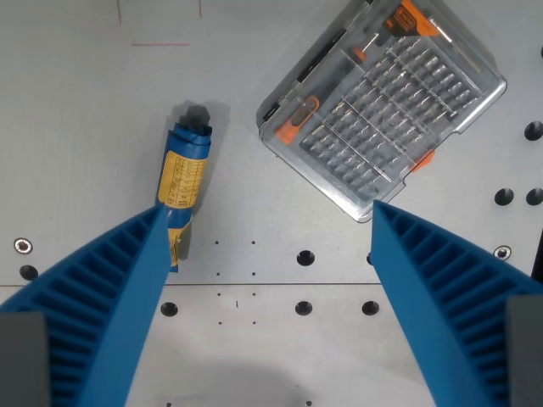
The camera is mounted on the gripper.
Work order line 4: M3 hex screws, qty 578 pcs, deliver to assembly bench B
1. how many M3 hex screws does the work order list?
The work order lists 578 pcs of M3 hex screws.
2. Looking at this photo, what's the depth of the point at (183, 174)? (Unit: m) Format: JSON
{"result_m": 0.438}
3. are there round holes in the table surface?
Yes, several.
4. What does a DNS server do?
It translates domain names into IP addresses so computers can find each other on a network.
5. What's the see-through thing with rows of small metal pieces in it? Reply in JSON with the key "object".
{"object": "screwdriver bit set in a clear plastic case"}
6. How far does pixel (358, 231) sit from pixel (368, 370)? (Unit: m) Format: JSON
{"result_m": 0.180}
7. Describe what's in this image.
A gripper with blue ribbed fingers is over a light grey table with holes in it, where a clear case of screwdriver bits and a blue and yellow cylindrical item with a dark end are lying.
